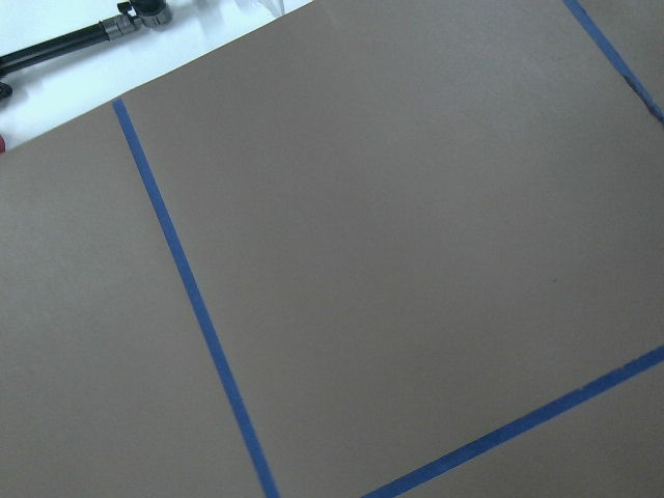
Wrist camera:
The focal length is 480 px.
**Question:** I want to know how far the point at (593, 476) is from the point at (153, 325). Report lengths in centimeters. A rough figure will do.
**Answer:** 35 cm

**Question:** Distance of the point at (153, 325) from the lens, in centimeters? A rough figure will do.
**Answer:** 39 cm

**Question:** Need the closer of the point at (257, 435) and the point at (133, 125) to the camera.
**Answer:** the point at (257, 435)

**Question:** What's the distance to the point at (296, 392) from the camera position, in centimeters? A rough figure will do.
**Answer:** 37 cm

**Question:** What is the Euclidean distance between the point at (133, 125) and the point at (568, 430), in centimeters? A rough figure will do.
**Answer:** 43 cm

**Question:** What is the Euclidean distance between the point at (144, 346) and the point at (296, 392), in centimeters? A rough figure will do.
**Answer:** 13 cm

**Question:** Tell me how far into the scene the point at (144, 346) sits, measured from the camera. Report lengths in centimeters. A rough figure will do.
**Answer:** 39 cm

